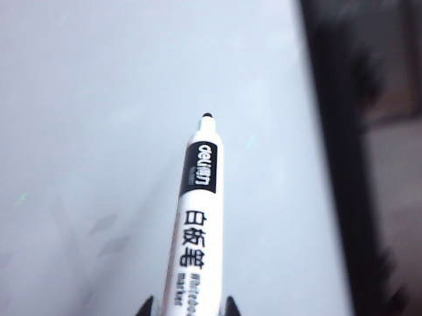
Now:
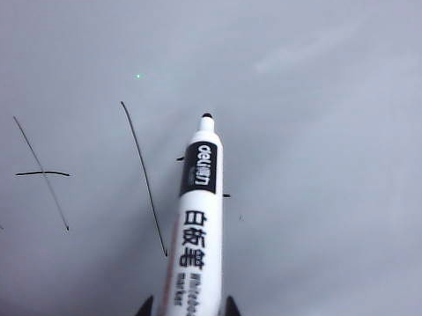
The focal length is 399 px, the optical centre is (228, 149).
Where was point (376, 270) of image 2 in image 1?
hidden
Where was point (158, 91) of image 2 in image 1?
[81, 188]
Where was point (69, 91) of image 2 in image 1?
[19, 198]
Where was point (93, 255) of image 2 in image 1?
out of view
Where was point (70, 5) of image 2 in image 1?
[26, 150]
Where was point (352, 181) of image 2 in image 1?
hidden
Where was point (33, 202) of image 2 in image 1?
out of view
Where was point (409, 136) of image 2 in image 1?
hidden
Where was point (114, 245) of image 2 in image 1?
[47, 306]
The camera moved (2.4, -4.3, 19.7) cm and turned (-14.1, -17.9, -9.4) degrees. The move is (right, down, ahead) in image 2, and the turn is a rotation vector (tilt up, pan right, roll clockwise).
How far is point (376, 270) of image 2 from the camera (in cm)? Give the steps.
Match in image 1: hidden, so can't triangulate
Estimated depth: about 22.1 cm
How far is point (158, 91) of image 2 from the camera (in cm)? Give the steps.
Match in image 1: (81, 188)
Lens distortion: small
Corrected for the turn = (81, 188) rotated by (14.1, 17.9, 9.4) degrees = (215, 76)
Shift in x = 215 - 158 = 57 px
Pixels from centre = 215 - 228 = -13 px
Depth = (focal length * move right - pixels from centre * move ahead) / shift = (399 * 2.4 - (-13) * 19.7) / 57 = (957.6 - (-256.1)) / 57 = 1213.7 / 57 = 21.3 cm
